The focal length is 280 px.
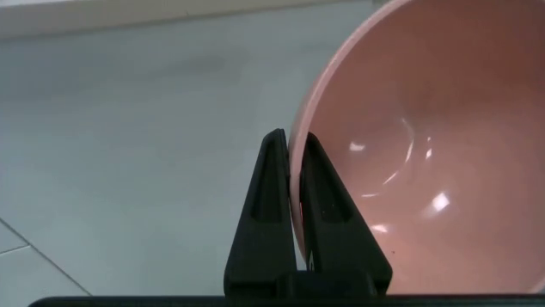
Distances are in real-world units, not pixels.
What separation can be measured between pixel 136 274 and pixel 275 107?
34.5cm

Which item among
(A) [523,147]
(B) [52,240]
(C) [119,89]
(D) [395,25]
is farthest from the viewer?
(B) [52,240]

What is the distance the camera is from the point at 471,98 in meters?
0.15

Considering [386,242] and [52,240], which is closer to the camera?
[386,242]

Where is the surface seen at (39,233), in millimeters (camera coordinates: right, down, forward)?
(-267, 92, 317)

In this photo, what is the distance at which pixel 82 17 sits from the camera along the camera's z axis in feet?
0.66

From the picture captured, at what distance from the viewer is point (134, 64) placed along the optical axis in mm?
242

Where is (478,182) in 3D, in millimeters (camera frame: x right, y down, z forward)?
(116, 17, 158)

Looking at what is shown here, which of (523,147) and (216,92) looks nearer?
(523,147)

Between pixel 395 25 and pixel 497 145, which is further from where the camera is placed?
pixel 497 145

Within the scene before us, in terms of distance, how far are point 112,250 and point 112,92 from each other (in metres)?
0.24

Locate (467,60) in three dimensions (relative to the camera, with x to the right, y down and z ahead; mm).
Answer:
(95, -45, 137)

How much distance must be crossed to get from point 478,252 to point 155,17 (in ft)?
0.86

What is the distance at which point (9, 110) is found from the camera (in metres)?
0.23

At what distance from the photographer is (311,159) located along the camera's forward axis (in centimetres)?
10.5

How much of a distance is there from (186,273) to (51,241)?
0.743 ft

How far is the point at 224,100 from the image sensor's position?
0.30 m

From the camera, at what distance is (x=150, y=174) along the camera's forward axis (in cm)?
32.6

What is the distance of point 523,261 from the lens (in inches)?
5.44

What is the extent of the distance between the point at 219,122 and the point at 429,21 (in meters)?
0.23

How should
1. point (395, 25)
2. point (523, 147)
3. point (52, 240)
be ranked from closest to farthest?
point (395, 25), point (523, 147), point (52, 240)

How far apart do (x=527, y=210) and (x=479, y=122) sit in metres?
0.05

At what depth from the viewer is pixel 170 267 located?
462 mm
